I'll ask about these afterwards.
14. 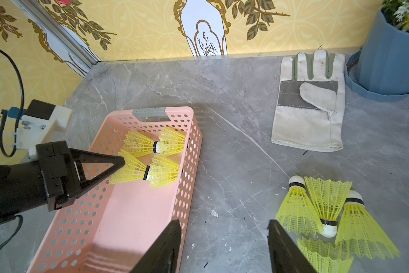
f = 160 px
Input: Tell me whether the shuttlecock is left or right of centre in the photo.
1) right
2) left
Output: 1
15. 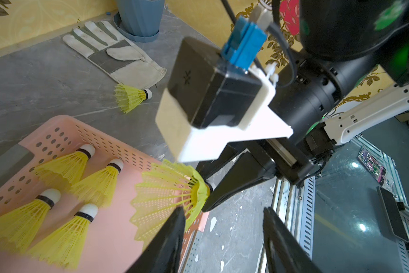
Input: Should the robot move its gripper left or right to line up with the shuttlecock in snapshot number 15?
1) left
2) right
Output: 1
